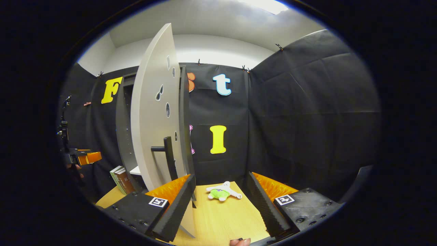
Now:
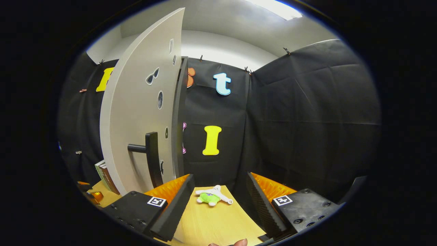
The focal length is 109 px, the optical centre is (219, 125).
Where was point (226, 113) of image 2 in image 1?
[229, 112]
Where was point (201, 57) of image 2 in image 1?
[199, 61]
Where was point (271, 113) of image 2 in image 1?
[272, 108]
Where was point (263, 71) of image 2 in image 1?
[260, 68]
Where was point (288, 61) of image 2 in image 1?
[282, 57]
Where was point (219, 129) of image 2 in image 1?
[224, 128]
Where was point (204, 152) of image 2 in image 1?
[212, 151]
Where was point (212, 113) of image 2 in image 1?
[216, 113]
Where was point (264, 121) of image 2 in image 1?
[266, 116]
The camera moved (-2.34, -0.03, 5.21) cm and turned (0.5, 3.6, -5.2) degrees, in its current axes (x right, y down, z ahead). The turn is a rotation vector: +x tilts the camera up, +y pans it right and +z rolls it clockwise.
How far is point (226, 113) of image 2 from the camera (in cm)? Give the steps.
Match in image 1: (229, 112)
Lens distortion: small
Without the rotation = (229, 112) rotated by (-0.5, -3.6, 5.2) degrees = (223, 114)
Disparity in x = 223 - 226 = -3 px, too small to triangulate
Estimated depth: about 110.7 cm
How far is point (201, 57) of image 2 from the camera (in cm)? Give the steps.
Match in image 1: (199, 61)
Lens distortion: too large to triangulate
Estimated depth: about 97.4 cm
